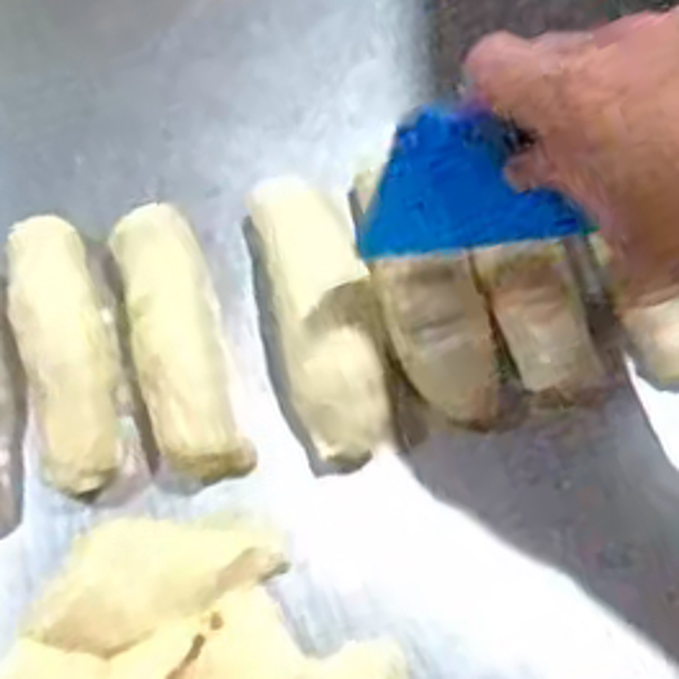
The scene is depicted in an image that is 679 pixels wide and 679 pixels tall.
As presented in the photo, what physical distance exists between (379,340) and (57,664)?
15.9 centimetres

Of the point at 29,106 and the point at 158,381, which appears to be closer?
the point at 158,381

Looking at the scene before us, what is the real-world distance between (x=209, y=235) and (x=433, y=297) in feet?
0.310

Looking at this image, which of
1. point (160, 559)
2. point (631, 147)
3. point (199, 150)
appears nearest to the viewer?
point (631, 147)

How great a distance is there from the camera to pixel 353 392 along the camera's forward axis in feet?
1.769

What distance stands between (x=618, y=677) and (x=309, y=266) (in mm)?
182

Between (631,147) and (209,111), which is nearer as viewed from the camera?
(631,147)

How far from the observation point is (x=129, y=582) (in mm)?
521

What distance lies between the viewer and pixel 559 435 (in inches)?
21.71

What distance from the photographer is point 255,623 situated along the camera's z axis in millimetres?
517

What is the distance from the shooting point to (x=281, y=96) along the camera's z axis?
59.3 cm

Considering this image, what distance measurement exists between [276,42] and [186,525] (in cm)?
19.8

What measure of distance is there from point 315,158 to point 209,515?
0.478 ft

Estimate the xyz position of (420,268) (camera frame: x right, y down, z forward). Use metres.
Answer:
(0.029, -0.026, 0.547)

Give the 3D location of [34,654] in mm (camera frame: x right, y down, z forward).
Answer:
(-104, 108, 515)

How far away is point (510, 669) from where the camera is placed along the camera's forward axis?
52.3 centimetres

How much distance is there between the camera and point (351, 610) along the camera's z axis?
53.3cm

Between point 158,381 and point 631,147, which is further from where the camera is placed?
point 158,381

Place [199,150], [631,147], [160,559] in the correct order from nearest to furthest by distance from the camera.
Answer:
1. [631,147]
2. [160,559]
3. [199,150]

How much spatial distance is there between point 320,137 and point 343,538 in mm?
159

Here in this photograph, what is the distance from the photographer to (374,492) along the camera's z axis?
542mm

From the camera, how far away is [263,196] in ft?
1.878

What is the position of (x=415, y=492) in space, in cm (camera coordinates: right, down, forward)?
(2.7, 5.5, 54.0)
